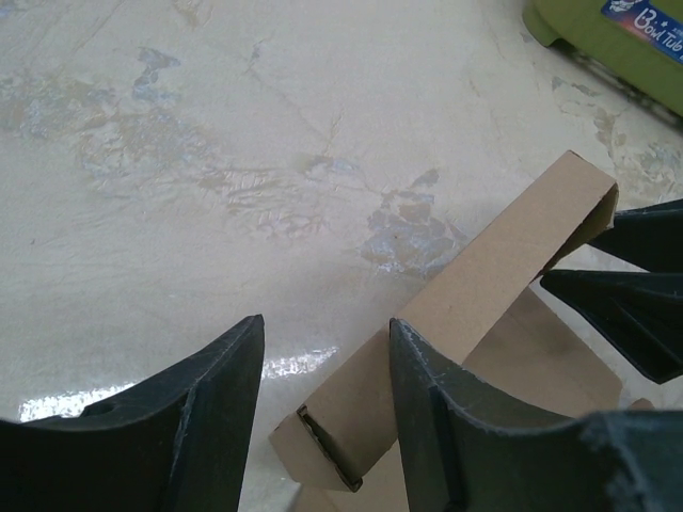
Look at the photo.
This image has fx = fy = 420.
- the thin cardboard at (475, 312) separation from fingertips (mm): 61
